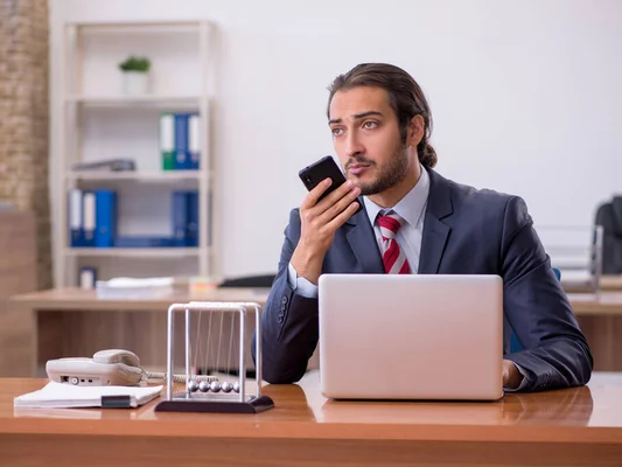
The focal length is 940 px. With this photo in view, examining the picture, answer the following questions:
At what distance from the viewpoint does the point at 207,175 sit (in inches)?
219

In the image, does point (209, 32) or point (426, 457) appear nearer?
point (426, 457)

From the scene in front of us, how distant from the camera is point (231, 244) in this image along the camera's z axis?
592 centimetres

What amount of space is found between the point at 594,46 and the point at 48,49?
3.40m

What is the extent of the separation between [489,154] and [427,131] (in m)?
3.47

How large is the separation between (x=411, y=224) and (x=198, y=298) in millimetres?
1546

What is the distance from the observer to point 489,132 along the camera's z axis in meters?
5.75

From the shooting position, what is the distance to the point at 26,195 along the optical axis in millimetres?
5676

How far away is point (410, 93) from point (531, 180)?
364 cm

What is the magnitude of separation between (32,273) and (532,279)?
3.89 metres

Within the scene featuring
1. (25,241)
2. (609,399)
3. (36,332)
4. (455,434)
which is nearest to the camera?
(455,434)

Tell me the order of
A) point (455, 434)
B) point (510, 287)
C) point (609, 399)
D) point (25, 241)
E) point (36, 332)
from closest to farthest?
point (455, 434)
point (609, 399)
point (510, 287)
point (36, 332)
point (25, 241)

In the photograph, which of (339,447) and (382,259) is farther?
(382,259)

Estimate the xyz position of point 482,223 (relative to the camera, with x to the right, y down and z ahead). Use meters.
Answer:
(0.39, -0.02, 2.12)

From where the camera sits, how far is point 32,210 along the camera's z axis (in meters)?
5.61

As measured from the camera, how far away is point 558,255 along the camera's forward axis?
5.69 meters

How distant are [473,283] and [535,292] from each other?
1.77 feet

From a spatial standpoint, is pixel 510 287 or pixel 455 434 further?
pixel 510 287

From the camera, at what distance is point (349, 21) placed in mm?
5791

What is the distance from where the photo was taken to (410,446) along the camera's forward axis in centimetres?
152

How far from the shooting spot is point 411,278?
1542 millimetres

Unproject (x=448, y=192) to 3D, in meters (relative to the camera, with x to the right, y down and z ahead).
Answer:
(0.32, -0.10, 2.20)

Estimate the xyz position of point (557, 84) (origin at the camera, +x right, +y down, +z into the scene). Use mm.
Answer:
(1497, -905, 5713)
